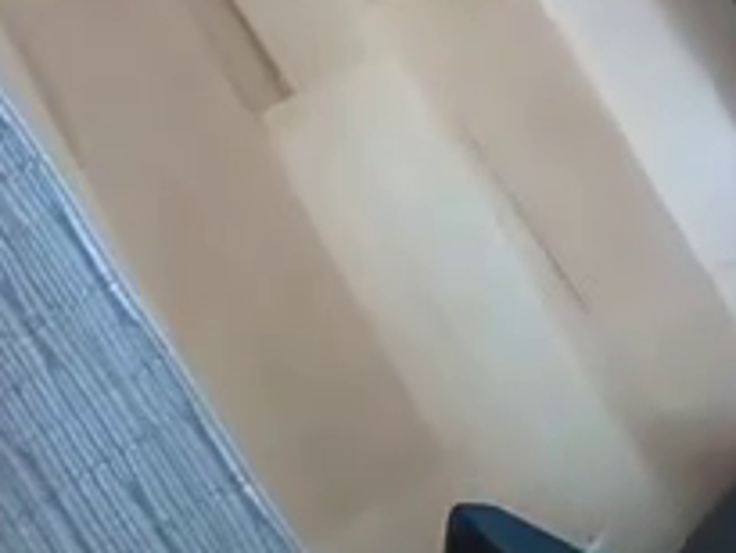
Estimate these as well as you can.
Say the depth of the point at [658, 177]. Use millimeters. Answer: 320 mm.
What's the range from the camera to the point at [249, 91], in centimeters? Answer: 29 cm.
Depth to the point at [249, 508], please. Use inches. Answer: 10 in.
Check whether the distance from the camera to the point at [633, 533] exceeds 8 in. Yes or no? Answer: Yes.
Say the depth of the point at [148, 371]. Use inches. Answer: 10 in.
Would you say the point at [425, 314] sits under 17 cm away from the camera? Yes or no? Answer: No.
